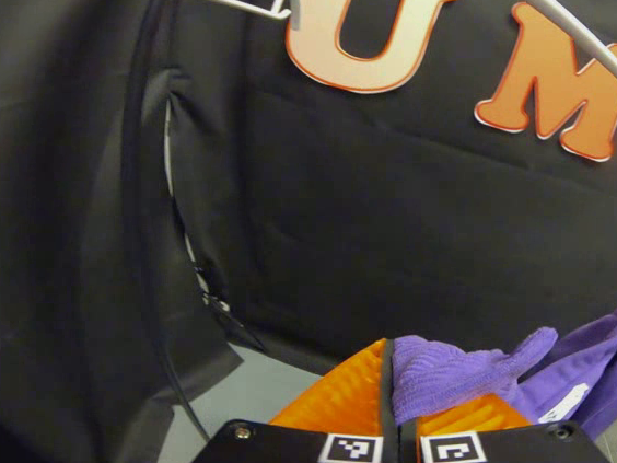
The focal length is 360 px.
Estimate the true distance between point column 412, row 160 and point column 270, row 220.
about 35.7 centimetres
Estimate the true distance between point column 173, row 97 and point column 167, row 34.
about 16.0 centimetres
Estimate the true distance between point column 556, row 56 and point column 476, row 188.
about 35.3 centimetres
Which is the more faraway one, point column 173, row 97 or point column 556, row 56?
point column 173, row 97
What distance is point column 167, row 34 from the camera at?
about 59.9 centimetres
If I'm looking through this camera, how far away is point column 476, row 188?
about 63.3 centimetres
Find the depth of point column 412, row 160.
about 63.9 centimetres
